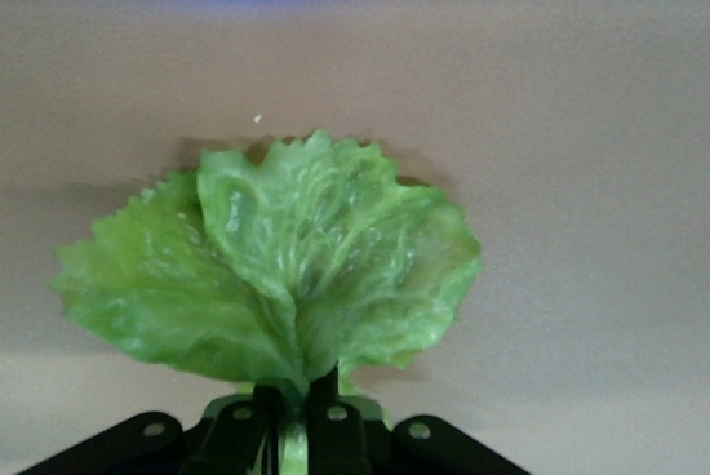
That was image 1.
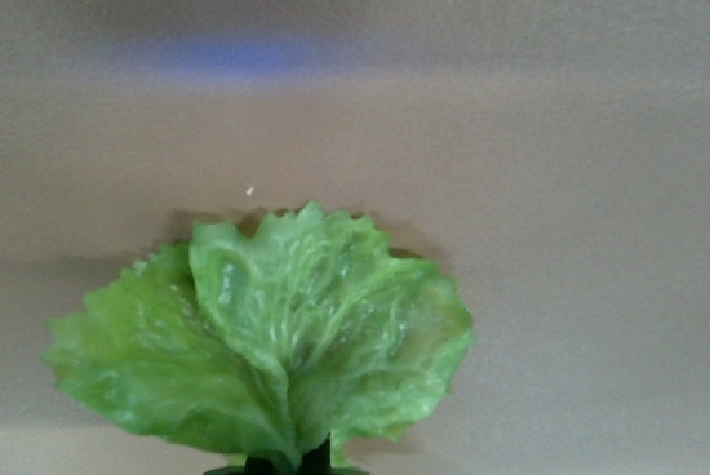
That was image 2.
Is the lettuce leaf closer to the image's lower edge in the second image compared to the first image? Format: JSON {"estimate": "yes"}
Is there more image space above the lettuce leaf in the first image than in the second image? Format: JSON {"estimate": "no"}
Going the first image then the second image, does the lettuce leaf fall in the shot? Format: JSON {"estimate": "yes"}
